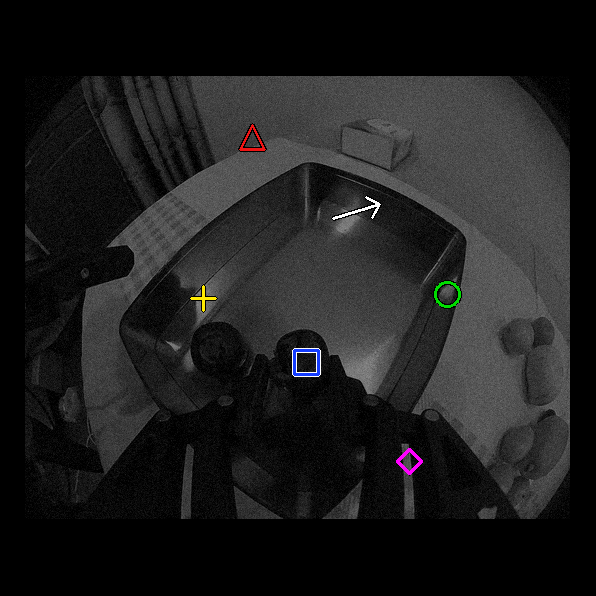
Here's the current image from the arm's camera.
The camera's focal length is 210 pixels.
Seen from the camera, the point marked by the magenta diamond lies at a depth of 10.2 centimeters.
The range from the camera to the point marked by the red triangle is 54.2 centimeters.
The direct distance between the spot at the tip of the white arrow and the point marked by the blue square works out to 16.2 centimeters.
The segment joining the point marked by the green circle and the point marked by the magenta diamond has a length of 12.3 centimeters.
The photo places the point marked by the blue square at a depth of 9.8 centimeters.
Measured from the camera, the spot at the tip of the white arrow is 17.1 centimeters away.
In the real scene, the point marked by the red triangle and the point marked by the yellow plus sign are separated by 70.2 centimeters, point to point.
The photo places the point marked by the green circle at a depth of 12.1 centimeters.
